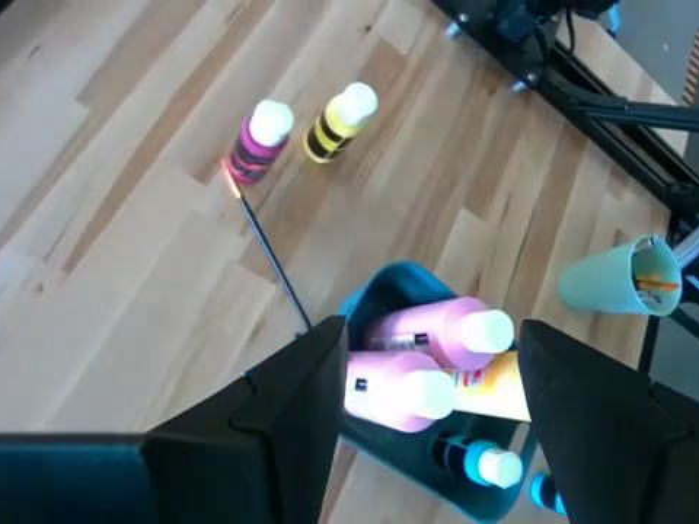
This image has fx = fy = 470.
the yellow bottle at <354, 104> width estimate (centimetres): 3.1
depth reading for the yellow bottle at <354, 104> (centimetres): 35.7
